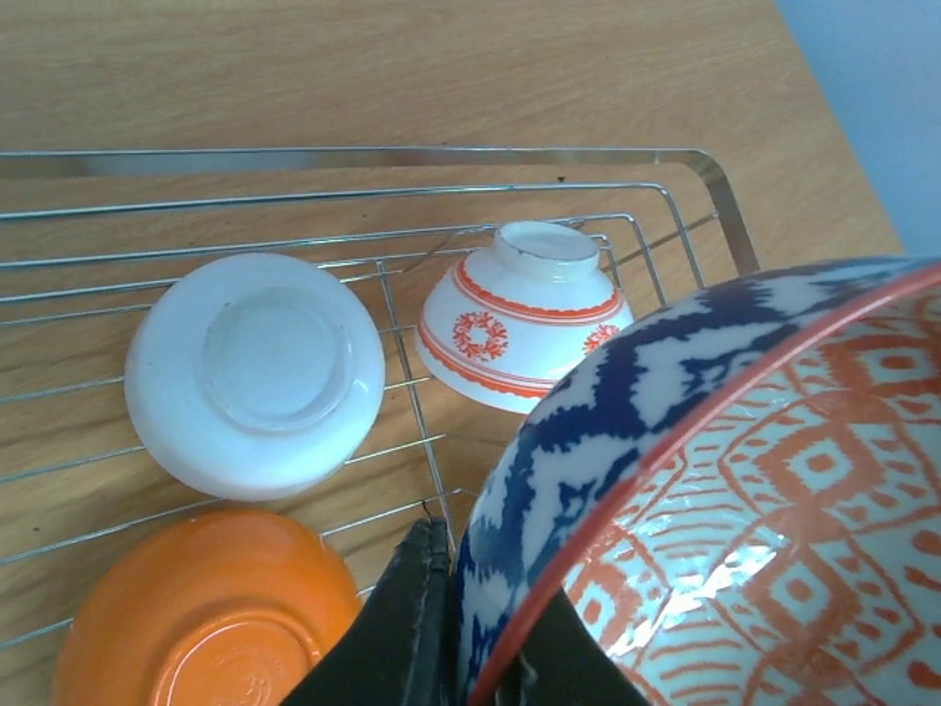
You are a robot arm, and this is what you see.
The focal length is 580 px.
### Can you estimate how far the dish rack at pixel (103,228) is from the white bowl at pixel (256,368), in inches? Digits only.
5.2

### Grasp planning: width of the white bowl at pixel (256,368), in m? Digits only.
0.101

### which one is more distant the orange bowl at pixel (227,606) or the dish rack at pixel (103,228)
dish rack

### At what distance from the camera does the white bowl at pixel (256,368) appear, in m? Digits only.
0.219

